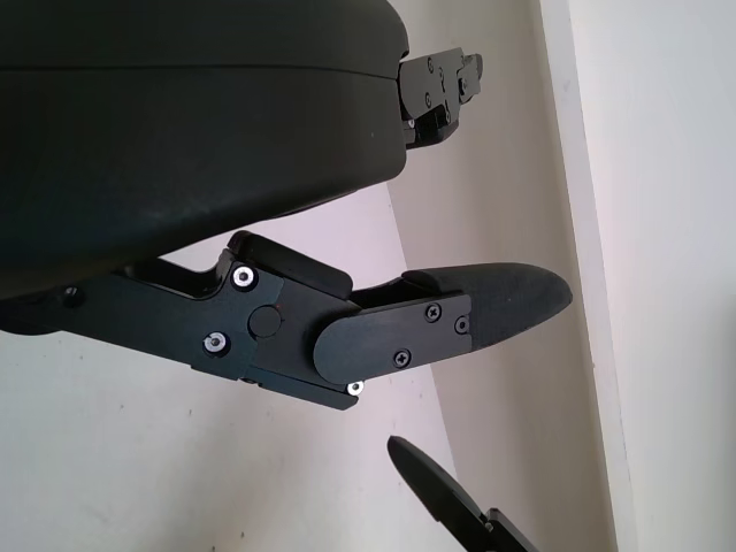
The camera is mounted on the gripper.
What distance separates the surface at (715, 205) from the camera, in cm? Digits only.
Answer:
47.0
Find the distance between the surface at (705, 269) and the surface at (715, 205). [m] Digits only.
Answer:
0.070
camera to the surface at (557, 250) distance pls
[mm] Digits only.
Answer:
527
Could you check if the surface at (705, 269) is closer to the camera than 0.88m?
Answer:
yes
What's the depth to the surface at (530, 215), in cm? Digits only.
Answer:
52.6
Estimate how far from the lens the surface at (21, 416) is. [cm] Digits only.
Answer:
15.3
